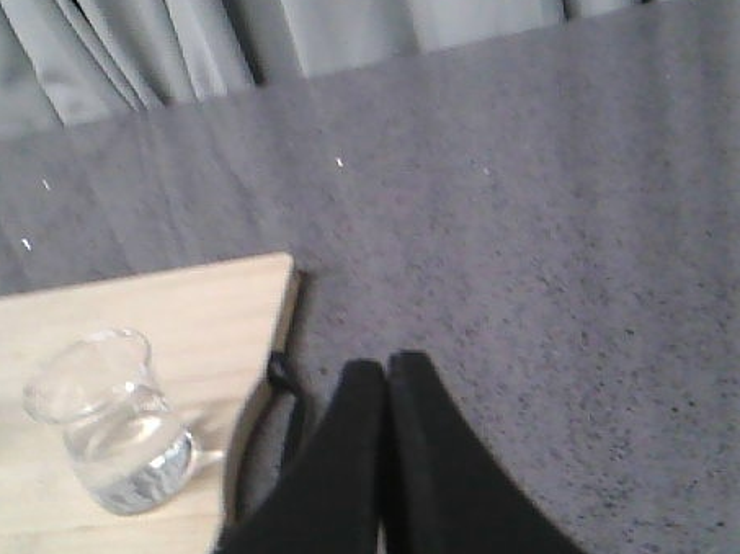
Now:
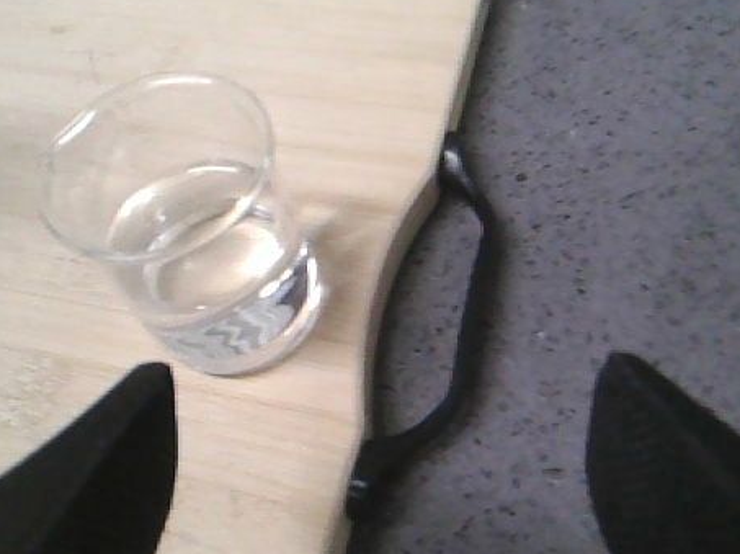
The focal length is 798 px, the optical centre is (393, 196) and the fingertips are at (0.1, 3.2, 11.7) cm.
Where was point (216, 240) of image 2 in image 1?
[130, 429]
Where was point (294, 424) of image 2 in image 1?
[182, 525]
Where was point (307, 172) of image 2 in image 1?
[184, 392]
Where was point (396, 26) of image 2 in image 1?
[238, 302]
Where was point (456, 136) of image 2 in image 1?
[281, 355]
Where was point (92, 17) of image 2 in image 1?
[39, 343]
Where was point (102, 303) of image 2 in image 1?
[56, 498]
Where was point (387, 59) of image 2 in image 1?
[233, 321]
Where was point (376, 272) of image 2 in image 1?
[230, 435]
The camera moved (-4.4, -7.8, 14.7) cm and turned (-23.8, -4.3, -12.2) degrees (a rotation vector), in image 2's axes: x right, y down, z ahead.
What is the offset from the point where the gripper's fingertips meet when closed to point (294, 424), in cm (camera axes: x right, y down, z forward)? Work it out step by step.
In image 1: (182, 525)
Lens distortion: small
Without the rotation = (182, 525) rotated by (23.8, 4.3, 12.2) degrees = (231, 136)
Shift in y = 136 - 424 = -288 px
Pixels from centre = 136 - 196 = -60 px
Depth = (focal length * move down - pixels from centre * move ahead) / shift = (798 * (-7.8) - (-60) * 14.7) / (-288) = (-6224.4 - (-882)) / (-288) = -5342.4 / (-288) = 18.5 cm
Right of the camera = (x - centre x) * depth / focal length = (294 - 393) * 18.5 / 798 = -2.3 cm
Down from the camera = (y - centre y) * depth / focal length = (424 - 196) * 18.5 / 798 = 5.3 cm
Offset = (right, down, depth) - fingertips = (-2.3, 5.3, 18.5) - (0.1, 3.2, 11.7) = (-2.4, 2.1, 6.8) cm
Is that point where the fingertips would close? no
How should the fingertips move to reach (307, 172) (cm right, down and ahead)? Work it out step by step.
In image 1: (184, 392)
Lens distortion: small
Without the rotation = (184, 392) rotated by (23.8, 4.3, 12.2) degrees = (247, 16)
Shift in y = 16 - 172 = -156 px
Pixels from centre = 16 - 196 = -180 px
Depth = (focal length * move down - pixels from centre * move ahead) / shift = (798 * (-7.8) - (-180) * 14.7) / (-156) = (-6224.4 - (-2646)) / (-156) = -3578.4 / (-156) = 22.9 cm
Right of the camera = (x - centre x) * depth / focal length = (307 - 393) * 22.9 / 798 = -2.5 cm
Down from the camera = (y - centre y) * depth / focal length = (172 - 196) * 22.9 / 798 = -0.7 cm
Offset = (right, down, depth) - fingertips = (-2.5, -0.7, 22.9) - (0.1, 3.2, 11.7) = (-2.6, -3.9, 11.2) cm
Is that point where the fingertips would close? no
